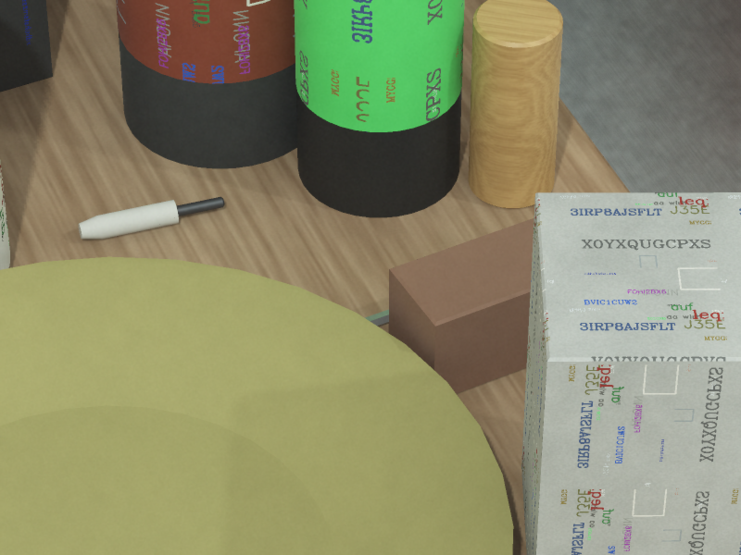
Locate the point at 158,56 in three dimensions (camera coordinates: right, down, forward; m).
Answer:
(-0.076, -0.080, 1.064)

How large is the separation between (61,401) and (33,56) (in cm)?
18.2

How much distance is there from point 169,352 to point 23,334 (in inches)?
1.98

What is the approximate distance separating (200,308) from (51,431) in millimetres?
68

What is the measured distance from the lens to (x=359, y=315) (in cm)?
99.9

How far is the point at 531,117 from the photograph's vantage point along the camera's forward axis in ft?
3.43

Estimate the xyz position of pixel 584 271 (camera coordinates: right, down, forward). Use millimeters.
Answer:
(63, -2, 868)

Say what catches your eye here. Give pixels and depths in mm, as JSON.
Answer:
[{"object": "plug", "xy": [143, 218], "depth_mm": 1059}]

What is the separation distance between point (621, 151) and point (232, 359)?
109.6 centimetres

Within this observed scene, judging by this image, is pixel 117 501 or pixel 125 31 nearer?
pixel 117 501

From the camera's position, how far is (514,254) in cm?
100.0

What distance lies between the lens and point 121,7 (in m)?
1.07

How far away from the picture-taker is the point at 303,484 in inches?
37.99

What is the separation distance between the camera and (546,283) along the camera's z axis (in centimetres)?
86.4

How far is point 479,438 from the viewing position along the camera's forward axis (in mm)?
956

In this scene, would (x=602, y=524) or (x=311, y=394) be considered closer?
(x=602, y=524)

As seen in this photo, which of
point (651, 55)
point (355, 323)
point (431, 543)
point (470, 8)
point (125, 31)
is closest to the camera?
point (431, 543)

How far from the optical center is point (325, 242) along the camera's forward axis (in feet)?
3.48
